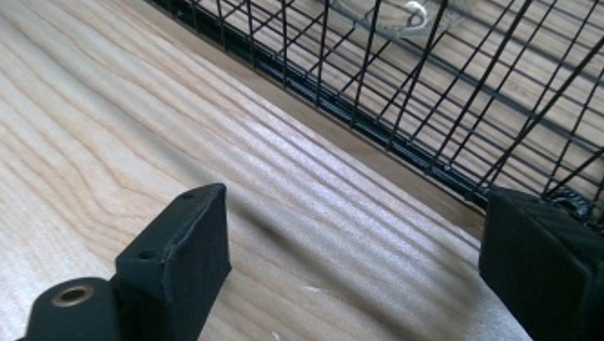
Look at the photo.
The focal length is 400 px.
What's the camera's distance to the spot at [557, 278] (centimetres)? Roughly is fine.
6
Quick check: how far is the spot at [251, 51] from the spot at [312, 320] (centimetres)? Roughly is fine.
9
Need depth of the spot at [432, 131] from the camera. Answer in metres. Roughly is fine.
0.13
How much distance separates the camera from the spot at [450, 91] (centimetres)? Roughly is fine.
13
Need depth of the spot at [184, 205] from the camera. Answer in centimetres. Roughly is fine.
8
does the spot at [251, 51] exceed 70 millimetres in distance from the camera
Yes
